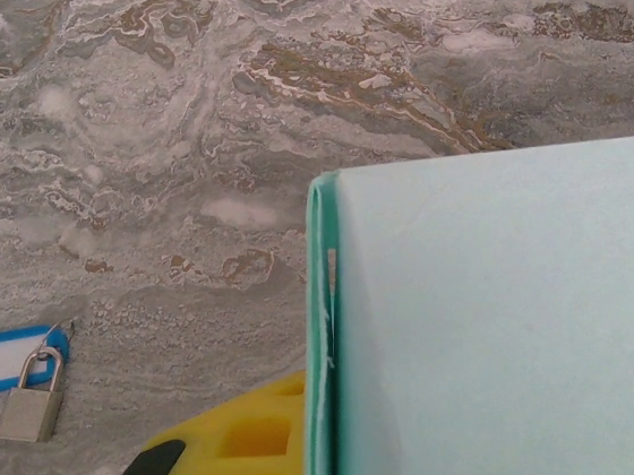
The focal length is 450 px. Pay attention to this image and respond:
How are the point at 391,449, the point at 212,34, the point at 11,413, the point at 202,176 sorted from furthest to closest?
the point at 212,34
the point at 202,176
the point at 11,413
the point at 391,449

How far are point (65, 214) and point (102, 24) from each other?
0.110 metres

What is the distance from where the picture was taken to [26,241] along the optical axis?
0.195 m

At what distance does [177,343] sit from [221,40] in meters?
0.157

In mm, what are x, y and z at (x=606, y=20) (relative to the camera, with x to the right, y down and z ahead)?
(164, -123, 241)

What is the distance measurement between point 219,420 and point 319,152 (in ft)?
0.517

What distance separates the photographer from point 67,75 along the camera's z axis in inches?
8.90

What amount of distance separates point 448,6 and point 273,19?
0.099m

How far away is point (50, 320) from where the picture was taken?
18.3 cm

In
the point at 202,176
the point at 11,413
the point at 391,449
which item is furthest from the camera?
the point at 202,176

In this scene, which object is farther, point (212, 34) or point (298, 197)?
point (212, 34)

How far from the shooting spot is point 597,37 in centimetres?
23.7

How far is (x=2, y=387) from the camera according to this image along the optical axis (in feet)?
0.567

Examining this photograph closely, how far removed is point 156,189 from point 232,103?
0.186 feet

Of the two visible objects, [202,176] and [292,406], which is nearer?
[292,406]

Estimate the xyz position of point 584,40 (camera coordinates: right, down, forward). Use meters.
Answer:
(0.148, -0.109, 0.236)

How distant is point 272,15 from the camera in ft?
0.789

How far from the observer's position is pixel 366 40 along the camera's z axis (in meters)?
0.235

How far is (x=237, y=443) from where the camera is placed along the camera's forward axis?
2.66 inches

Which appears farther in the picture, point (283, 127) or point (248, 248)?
point (283, 127)

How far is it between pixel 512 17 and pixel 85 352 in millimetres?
270

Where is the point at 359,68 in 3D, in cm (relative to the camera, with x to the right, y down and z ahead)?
(2.2, -8.8, 22.8)

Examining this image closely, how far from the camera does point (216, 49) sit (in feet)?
0.762
